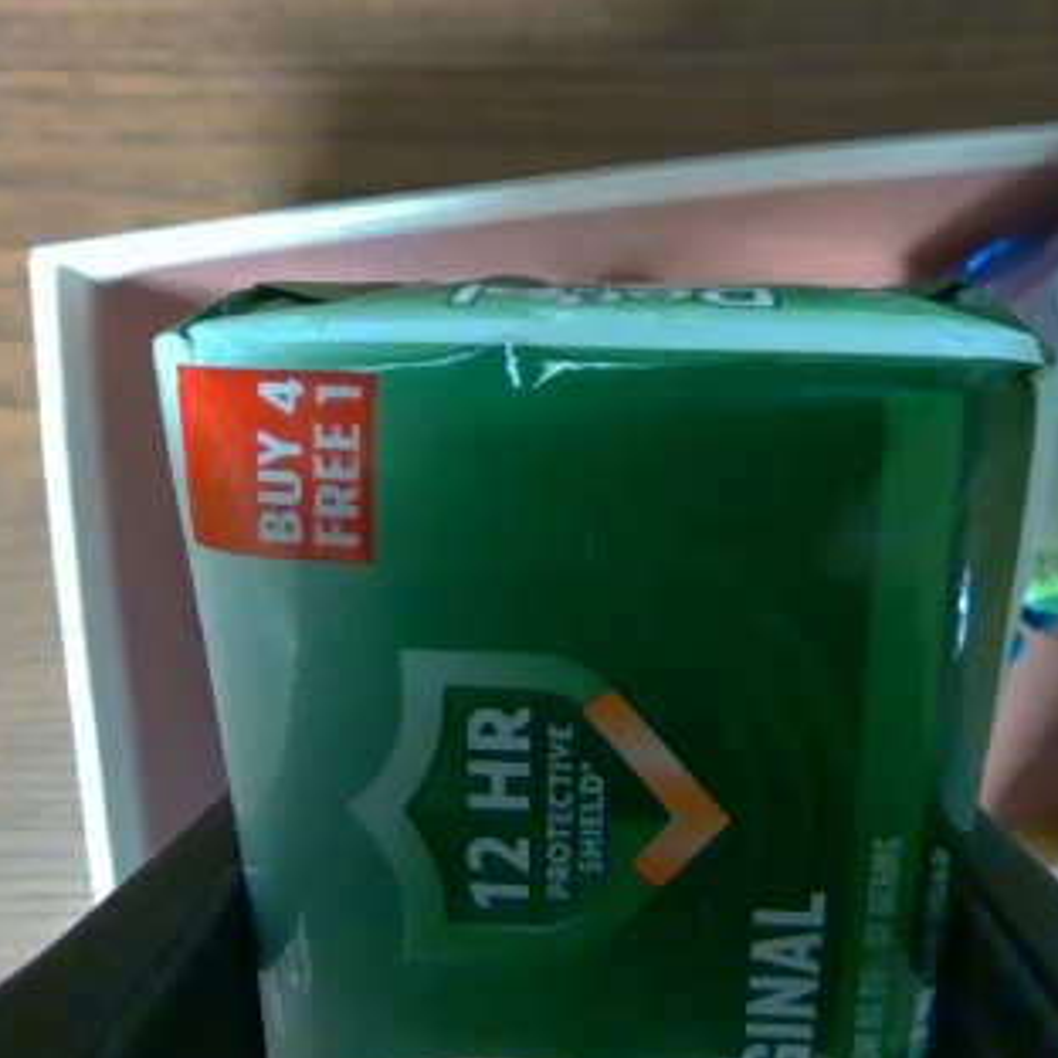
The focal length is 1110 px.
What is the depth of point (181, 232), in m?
0.150
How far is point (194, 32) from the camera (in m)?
0.235
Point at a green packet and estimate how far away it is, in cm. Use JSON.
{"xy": [605, 520], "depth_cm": 6.3}
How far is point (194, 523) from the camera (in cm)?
6.6
